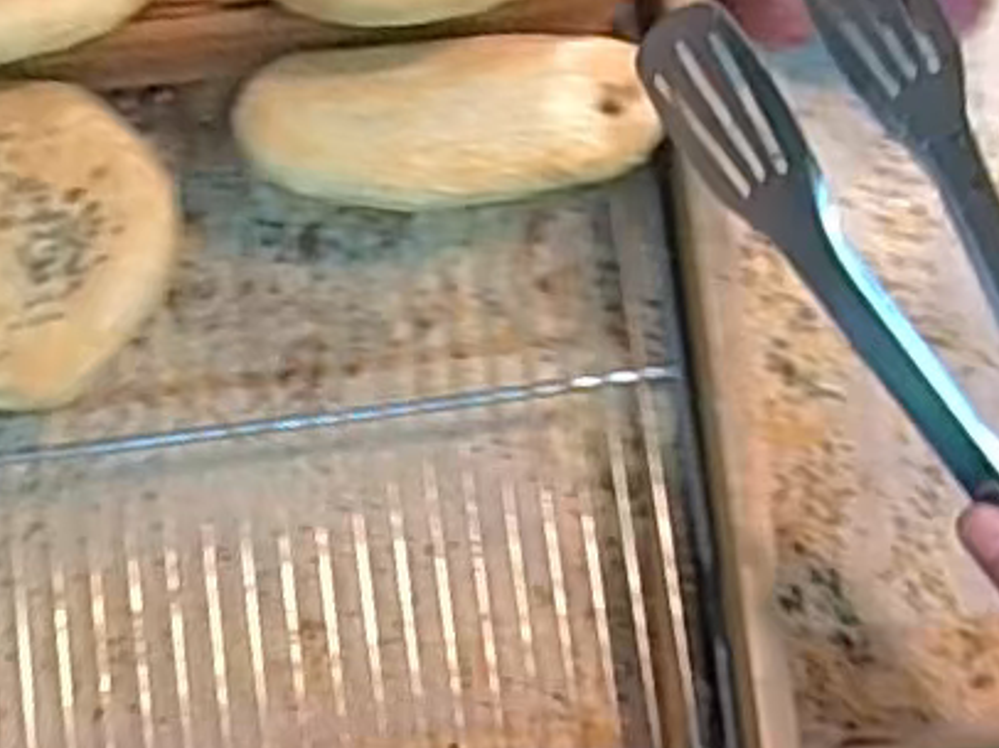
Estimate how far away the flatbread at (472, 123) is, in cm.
51.1
